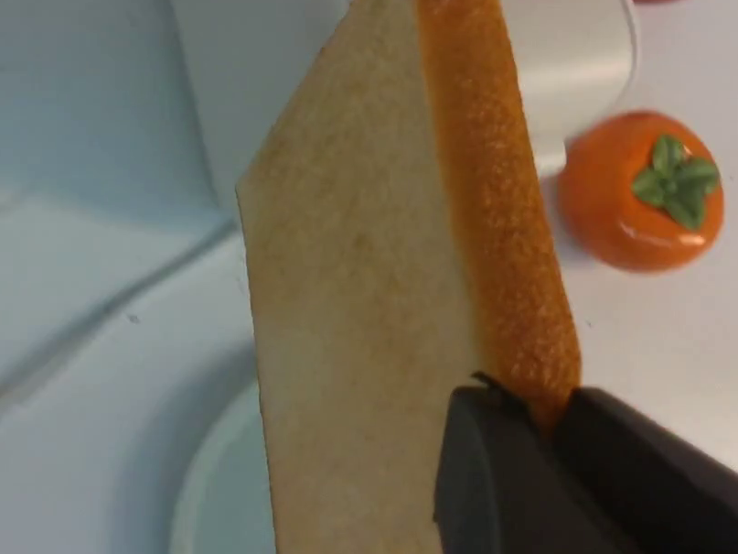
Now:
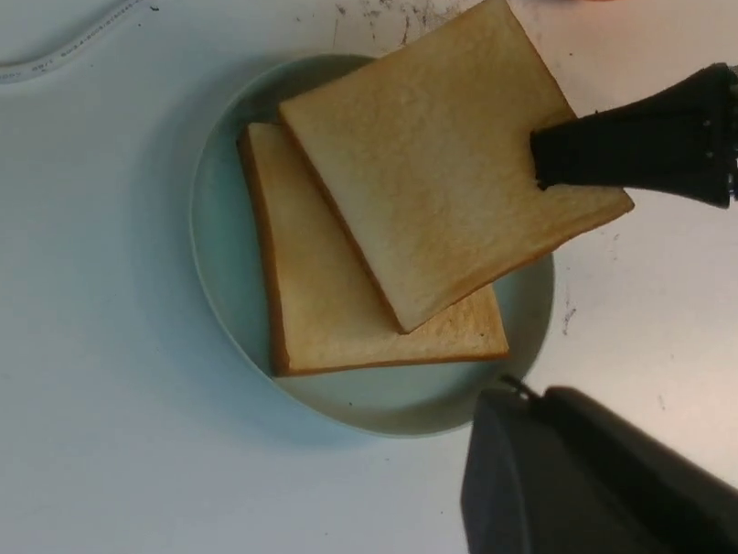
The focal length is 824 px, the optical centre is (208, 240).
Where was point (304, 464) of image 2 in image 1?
out of view
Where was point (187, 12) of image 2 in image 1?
[165, 318]
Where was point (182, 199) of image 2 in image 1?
[143, 545]
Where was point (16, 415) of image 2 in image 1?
out of view
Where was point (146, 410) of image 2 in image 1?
out of view
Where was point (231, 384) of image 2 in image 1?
out of view
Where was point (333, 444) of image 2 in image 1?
out of view
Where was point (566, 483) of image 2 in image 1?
on the gripper
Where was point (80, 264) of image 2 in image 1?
out of view
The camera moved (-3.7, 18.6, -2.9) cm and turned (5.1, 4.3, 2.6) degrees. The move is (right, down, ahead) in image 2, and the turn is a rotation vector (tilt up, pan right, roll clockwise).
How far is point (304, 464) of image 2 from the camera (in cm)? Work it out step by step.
In image 1: out of view, so can't triangulate
Estimated depth ≈ 35.2 cm
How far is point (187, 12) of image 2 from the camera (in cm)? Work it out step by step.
In image 1: (165, 318)
Lens distortion: small
With the camera's turn undone = (165, 318) rotated by (-5.1, -4.3, -2.6) degrees = (107, 397)
Disparity in y = 397 - 12 = 385 px
Pixels from centre = 397 - 240 = 157 px
Depth = (focal length × move down - pixels from centre × move ahead) / disparity = (824 × 18.6 - 157 × (-2.9)) / 385 = (15326.4 - (-455.3)) / 385 = 15781.7 / 385 = 41.0 cm
